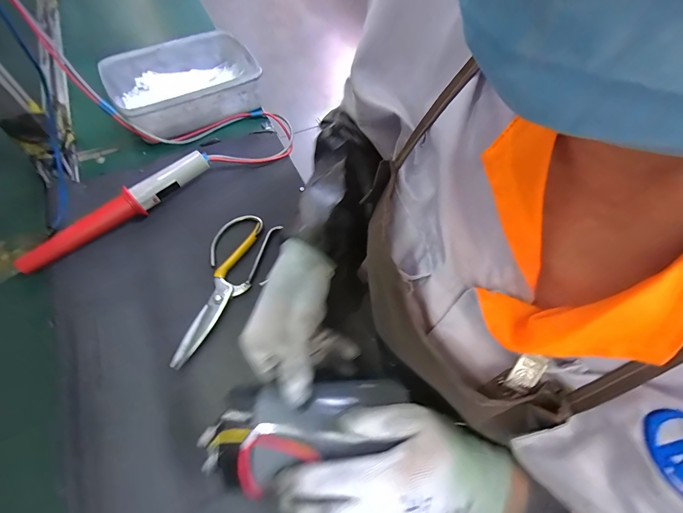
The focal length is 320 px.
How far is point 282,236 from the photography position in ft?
1.406

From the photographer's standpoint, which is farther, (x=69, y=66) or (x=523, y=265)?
(x=69, y=66)

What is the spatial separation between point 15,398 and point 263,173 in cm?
38.0

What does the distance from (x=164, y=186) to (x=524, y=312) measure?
0.446 metres

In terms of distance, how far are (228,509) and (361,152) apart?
0.362 metres

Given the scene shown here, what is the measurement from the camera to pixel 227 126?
54.1 cm

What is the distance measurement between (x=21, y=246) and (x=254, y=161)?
12.46 inches

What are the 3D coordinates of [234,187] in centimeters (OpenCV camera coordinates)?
(-15.8, -10.2, 47.7)

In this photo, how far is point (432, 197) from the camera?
0.206 meters

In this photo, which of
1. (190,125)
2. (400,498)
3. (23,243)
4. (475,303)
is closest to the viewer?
(475,303)

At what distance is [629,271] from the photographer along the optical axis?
0.138 m

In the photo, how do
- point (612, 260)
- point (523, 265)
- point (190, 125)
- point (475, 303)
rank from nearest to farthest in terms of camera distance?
point (612, 260) < point (523, 265) < point (475, 303) < point (190, 125)

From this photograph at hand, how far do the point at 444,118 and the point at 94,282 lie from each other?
427 mm

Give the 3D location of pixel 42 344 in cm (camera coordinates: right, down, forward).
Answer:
(-32.5, 9.6, 35.0)

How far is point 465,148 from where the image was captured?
0.177m

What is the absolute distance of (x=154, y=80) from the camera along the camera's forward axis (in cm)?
55.6

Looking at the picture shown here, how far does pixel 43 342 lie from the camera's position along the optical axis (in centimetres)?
35.1

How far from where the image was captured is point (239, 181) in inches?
18.92

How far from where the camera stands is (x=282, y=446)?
241 millimetres

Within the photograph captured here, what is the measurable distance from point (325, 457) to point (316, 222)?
190mm

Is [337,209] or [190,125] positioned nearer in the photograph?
[337,209]

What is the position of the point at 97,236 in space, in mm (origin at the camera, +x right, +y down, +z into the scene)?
(-313, -25, 413)

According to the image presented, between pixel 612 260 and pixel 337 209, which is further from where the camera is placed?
pixel 337 209
